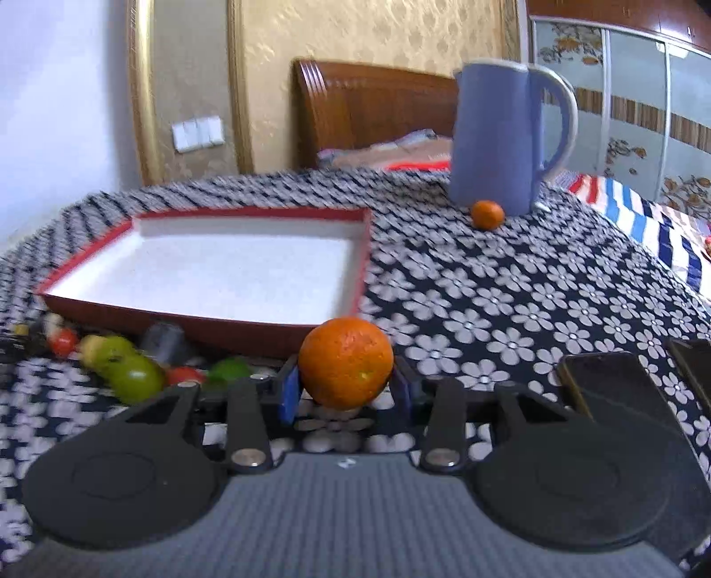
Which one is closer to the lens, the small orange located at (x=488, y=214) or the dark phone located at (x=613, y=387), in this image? The dark phone
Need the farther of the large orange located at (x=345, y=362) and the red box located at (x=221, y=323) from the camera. The red box
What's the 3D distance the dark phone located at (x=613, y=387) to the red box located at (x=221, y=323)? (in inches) 10.1 in
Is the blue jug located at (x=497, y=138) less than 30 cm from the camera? No
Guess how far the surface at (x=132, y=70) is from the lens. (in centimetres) 72.6 cm
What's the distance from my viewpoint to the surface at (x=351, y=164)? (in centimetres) 110.6 cm
